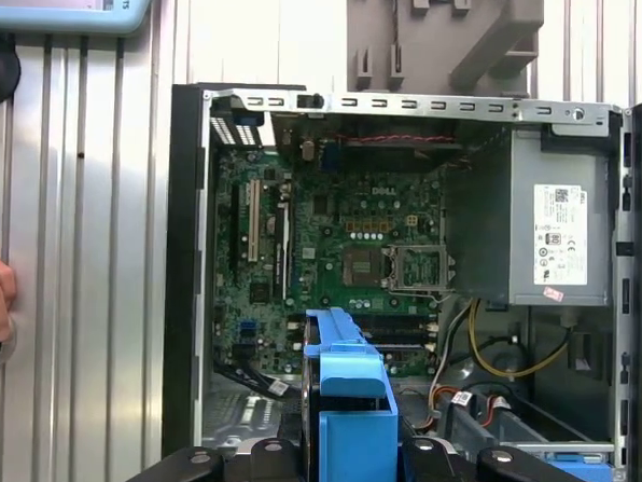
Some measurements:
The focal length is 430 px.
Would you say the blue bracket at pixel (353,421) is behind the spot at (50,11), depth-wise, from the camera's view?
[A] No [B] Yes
A
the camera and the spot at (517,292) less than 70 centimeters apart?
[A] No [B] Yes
B
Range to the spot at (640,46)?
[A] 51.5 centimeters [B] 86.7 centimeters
A
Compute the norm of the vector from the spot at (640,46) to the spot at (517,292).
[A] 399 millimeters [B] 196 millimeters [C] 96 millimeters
A
